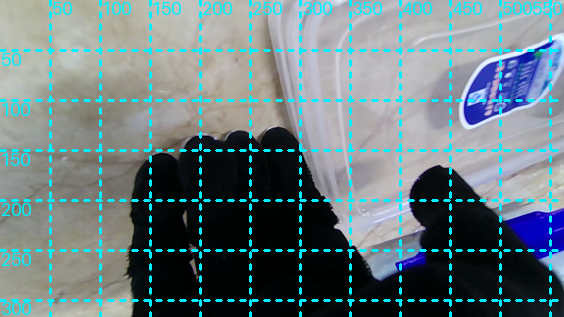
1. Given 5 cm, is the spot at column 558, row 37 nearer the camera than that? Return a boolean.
False
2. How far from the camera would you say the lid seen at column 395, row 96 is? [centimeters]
11.4 cm
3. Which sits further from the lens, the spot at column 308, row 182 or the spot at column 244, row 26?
The spot at column 308, row 182
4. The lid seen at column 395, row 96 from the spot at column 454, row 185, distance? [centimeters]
4.7 cm
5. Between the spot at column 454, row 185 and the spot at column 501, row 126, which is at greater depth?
The spot at column 501, row 126
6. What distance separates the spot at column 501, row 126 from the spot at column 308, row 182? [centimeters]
12.8 cm
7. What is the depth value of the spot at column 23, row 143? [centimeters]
9.1 cm
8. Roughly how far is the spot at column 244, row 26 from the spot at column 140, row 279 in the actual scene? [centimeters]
9.7 cm
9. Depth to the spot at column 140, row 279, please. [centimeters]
8.4 cm
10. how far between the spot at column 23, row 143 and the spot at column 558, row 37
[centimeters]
24.2 cm
